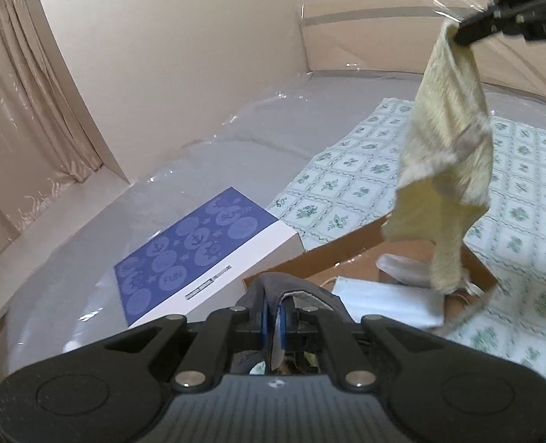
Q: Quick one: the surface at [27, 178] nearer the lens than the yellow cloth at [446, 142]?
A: No
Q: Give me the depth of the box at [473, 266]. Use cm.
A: Looks like 35.3 cm.
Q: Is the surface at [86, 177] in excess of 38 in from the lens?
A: Yes
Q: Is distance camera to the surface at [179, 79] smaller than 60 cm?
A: No
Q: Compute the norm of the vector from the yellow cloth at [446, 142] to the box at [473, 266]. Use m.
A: approx 0.278 m
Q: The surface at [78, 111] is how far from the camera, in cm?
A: Around 111.9 cm.
